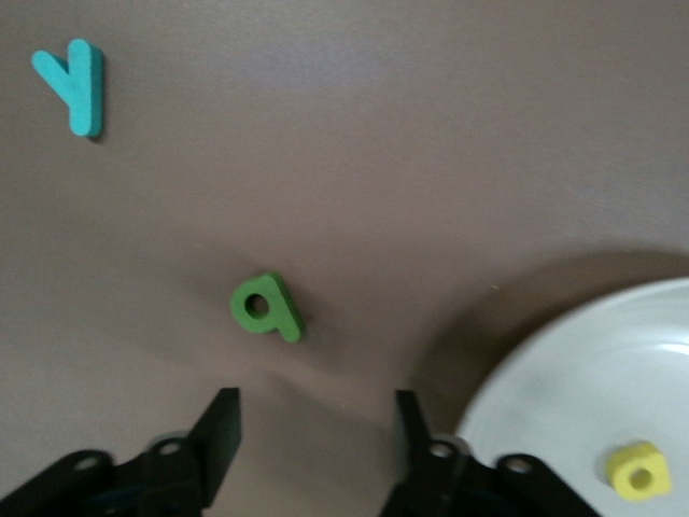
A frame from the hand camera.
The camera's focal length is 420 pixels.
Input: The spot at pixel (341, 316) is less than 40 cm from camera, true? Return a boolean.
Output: True
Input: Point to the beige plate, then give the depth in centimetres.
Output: (560, 399), 19.0 cm
